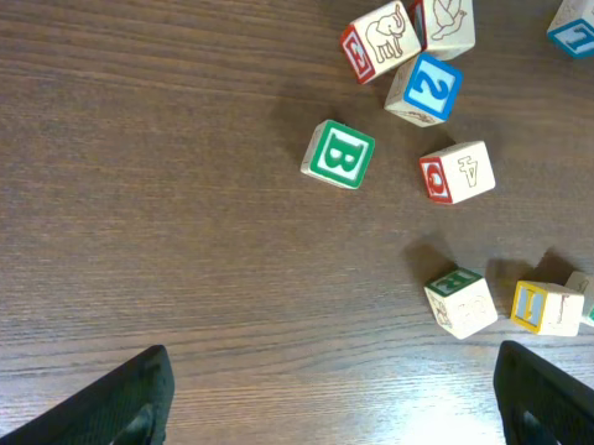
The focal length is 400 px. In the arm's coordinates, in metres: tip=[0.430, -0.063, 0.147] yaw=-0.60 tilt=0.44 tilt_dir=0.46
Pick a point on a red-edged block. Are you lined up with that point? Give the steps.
Red-edged block: at (353, 45)
Where the gripper would land: (278, 258)
Gap right in the picture ≈ 0.041 m
Gap up in the picture ≈ 0.124 m
Picture right, in the arm's axes = (cos(yaw), sin(yaw)) = (cos(-0.60), sin(-0.60)) = (0.825, -0.565)
Picture up, in the arm's axes = (-sin(yaw), cos(yaw)) = (0.565, 0.825)
Move = gap right * picture right + gap up * picture up = 0.041 * (0.825, -0.565) + 0.124 * (0.565, 0.825) = (0.104, 0.079) m
New position = tip + move = (0.430, -0.063) + (0.104, 0.079) = (0.534, 0.016) m
Length of the move = sqrt(0.104^2 + 0.079^2) = 0.131 m
Lined up (within 0.02 m)? 0.131 >= 0.02, so no
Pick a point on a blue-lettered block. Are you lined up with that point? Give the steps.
Blue-lettered block: at (589, 20)
Where the gripper would land: (278, 258)
Gap right in the picture ≈ 0.188 m
Gap up in the picture ≈ 0.147 m
Picture right, in the arm's axes = (cos(yaw), sin(yaw)) = (cos(-0.60), sin(-0.60)) = (0.825, -0.565)
Picture up, in the arm's axes = (-sin(yaw), cos(yaw)) = (0.565, 0.825)
Move = gap right * picture right + gap up * picture up = 0.188 * (0.825, -0.565) + 0.147 * (0.565, 0.825) = (0.238, 0.015) m
New position = tip + move = (0.430, -0.063) + (0.238, 0.015) = (0.668, -0.048) m
Length of the move = sqrt(0.238^2 + 0.015^2) = 0.238 m
Lined up (within 0.02 m)? 0.238 >= 0.02, so no
